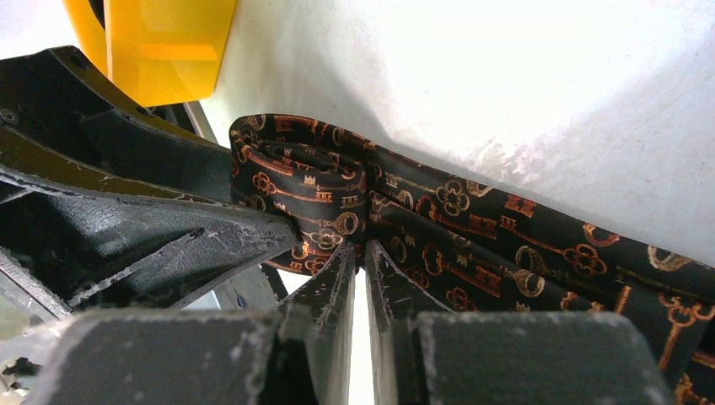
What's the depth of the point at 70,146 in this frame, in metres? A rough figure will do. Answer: 0.16 m.
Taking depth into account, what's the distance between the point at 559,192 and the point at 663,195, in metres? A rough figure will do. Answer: 0.02 m.
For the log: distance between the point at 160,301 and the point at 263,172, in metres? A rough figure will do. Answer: 0.07 m.
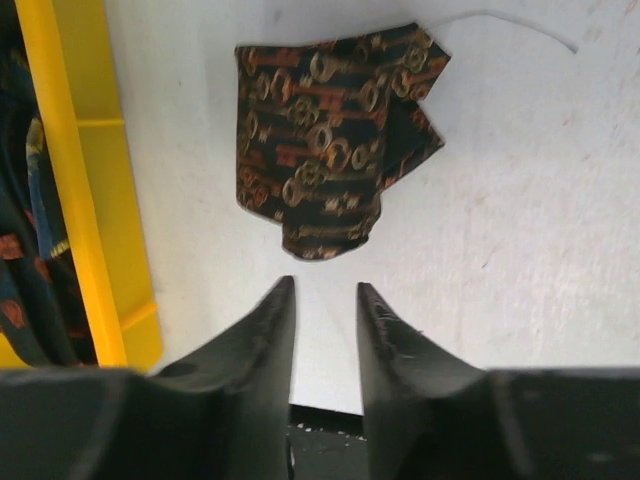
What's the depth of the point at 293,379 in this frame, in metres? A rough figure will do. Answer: 0.09 m.
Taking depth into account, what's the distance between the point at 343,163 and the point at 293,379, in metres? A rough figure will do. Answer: 0.10 m.
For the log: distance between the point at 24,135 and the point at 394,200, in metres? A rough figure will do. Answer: 0.22 m.
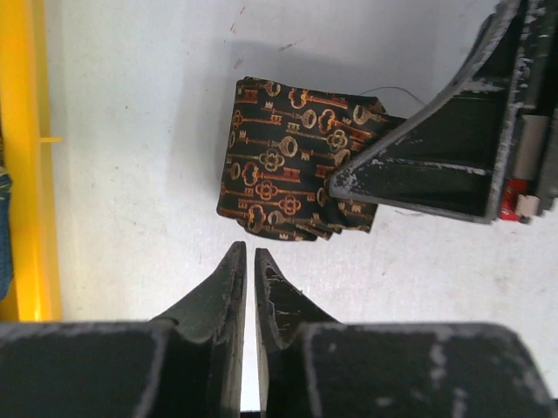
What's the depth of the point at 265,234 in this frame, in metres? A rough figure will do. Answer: 0.20 m.
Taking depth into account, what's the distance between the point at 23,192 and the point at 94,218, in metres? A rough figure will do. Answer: 0.07 m.
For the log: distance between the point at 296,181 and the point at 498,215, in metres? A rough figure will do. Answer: 0.10 m.
